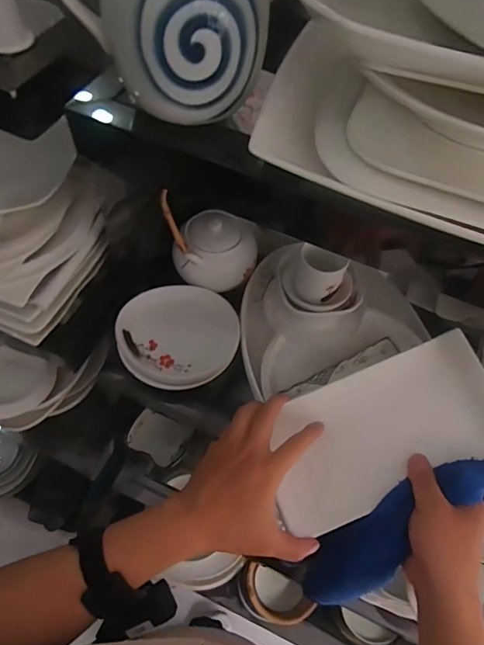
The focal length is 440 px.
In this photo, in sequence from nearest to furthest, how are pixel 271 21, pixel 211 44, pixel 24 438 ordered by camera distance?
pixel 211 44, pixel 271 21, pixel 24 438

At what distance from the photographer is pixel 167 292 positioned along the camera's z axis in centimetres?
67.0

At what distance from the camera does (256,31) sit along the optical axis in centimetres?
34.5

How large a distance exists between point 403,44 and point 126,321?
48.3 centimetres

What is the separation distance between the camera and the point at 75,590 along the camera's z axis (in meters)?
0.350

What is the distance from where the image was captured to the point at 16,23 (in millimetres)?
447

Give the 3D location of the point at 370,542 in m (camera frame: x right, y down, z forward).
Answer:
(0.127, 0.220, 0.416)

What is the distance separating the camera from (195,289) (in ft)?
2.183

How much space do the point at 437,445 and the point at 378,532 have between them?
10.9 centimetres

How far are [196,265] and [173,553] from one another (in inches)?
16.29

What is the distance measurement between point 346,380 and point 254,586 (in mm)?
956

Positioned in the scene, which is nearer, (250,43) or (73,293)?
(250,43)

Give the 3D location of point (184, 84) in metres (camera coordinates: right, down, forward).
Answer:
(-0.043, -0.176, 0.349)

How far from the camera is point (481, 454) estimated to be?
0.426 m

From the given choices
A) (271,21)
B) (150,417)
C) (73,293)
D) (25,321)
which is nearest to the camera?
(271,21)

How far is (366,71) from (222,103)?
0.116 m

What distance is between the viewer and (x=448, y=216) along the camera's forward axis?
34.8cm

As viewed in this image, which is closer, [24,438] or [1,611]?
[1,611]

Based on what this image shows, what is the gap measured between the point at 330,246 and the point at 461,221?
240 millimetres

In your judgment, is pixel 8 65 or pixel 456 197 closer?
pixel 456 197

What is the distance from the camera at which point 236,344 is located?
0.643 metres

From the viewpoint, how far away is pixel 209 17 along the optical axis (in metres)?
0.338

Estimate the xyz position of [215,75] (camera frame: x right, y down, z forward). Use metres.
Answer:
(-0.020, -0.182, 0.347)
